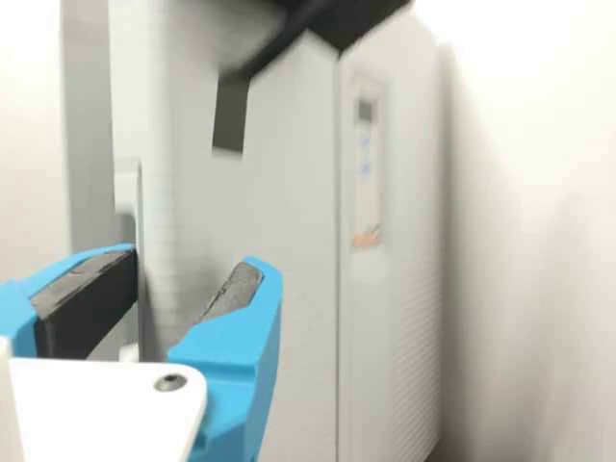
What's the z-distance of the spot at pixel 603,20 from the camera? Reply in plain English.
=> Looks like 363 millimetres.
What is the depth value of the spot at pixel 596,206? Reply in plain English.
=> That's 372 millimetres.
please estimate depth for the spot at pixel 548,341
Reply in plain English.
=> The depth is 397 millimetres.
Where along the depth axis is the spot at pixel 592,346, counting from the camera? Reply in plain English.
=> 379 millimetres or so.
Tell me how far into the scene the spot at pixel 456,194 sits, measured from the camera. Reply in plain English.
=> I'd say 425 millimetres.
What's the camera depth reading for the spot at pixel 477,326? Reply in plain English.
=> 418 millimetres.
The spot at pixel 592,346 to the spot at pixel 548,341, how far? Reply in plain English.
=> I get 34 millimetres.
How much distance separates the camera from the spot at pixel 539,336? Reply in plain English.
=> Looks like 400 millimetres.
